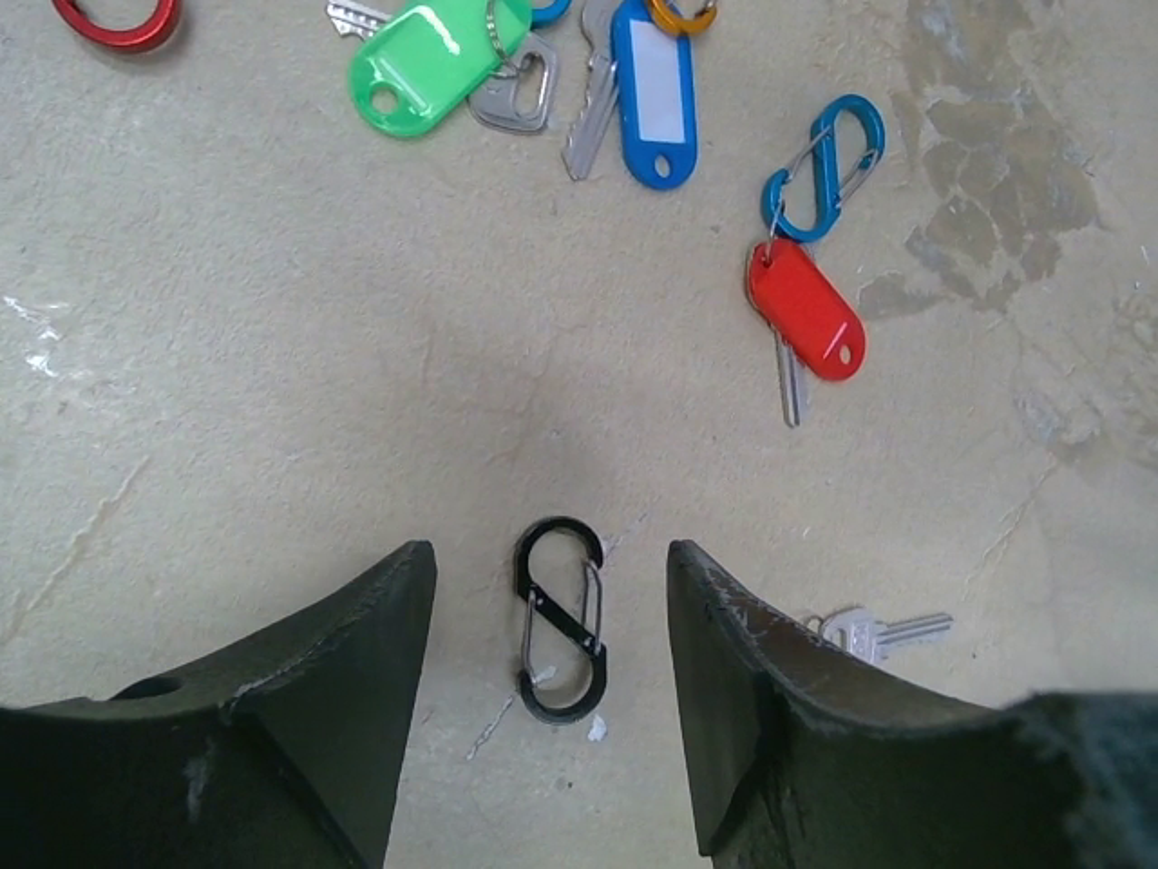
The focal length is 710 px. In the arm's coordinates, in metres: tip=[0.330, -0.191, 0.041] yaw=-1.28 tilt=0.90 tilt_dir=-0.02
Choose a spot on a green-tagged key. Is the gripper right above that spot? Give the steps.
Green-tagged key: pixel (431, 55)
Going straight down, the gripper lands at: (514, 543)
Gap right in the image ≈ -0.023 m
Gap up in the image ≈ 0.111 m
Image right, in the arm's axes = (cos(yaw), sin(yaw)) = (cos(-1.28), sin(-1.28)) = (0.287, -0.958)
Image up, in the arm's axes = (-sin(yaw), cos(yaw)) = (0.958, 0.287)
Move = gap right × image right + gap up × image up = -0.023 × (0.287, -0.958) + 0.111 × (0.958, 0.287) = (0.100, 0.054) m
Target = tip + move = (0.330, -0.191) + (0.100, 0.054) = (0.430, -0.137) m
Length of the move = √(0.100² + 0.054²) = 0.114 m
Lined up (within 0.02 m)? 0.114 ≥ 0.02, so no
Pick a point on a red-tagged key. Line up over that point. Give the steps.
Red-tagged key: pixel (793, 297)
Going straight down, the gripper lands at: (514, 543)
Gap right in the image ≈ 0.078 m
Gap up in the image ≈ 0.065 m
Image right, in the arm's axes = (cos(yaw), sin(yaw)) = (cos(-1.28), sin(-1.28)) = (0.287, -0.958)
Image up, in the arm's axes = (-sin(yaw), cos(yaw)) = (0.958, 0.287)
Move = gap right × image right + gap up × image up = 0.078 × (0.287, -0.958) + 0.065 × (0.958, 0.287) = (0.085, -0.056) m
Target = tip + move = (0.330, -0.191) + (0.085, -0.056) = (0.415, -0.247) m
Length of the move = √(0.085² + (-0.056)²) = 0.102 m
Already lined up (within 0.02 m)? 0.102 ≥ 0.02, so no
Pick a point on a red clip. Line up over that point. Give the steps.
Red clip: pixel (147, 37)
Going straight down, the gripper lands at: (514, 543)
Gap right in the image ≈ -0.078 m
Gap up in the image ≈ 0.103 m
Image right, in the arm's axes = (cos(yaw), sin(yaw)) = (cos(-1.28), sin(-1.28)) = (0.287, -0.958)
Image up, in the arm's axes = (-sin(yaw), cos(yaw)) = (0.958, 0.287)
Move = gap right × image right + gap up × image up = -0.078 × (0.287, -0.958) + 0.103 × (0.958, 0.287) = (0.076, 0.104) m
Target = tip + move = (0.330, -0.191) + (0.076, 0.104) = (0.406, -0.087) m
Length of the move = √(0.076² + 0.104²) = 0.129 m
Already lined up (within 0.02 m)? 0.129 ≥ 0.02, so no
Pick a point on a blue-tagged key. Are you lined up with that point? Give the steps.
Blue-tagged key: pixel (657, 82)
Going straight down, the gripper lands at: (514, 543)
Gap right in the image ≈ 0.035 m
Gap up in the image ≈ 0.117 m
Image right, in the arm's axes = (cos(yaw), sin(yaw)) = (cos(-1.28), sin(-1.28)) = (0.287, -0.958)
Image up, in the arm's axes = (-sin(yaw), cos(yaw)) = (0.958, 0.287)
Move = gap right × image right + gap up × image up = 0.035 × (0.287, -0.958) + 0.117 × (0.958, 0.287) = (0.122, 0.000) m
Target = tip + move = (0.330, -0.191) + (0.122, 0.000) = (0.452, -0.191) m
Length of the move = √(0.122² + 0.000²) = 0.122 m
Lined up (within 0.02 m)? 0.122 ≥ 0.02, so no
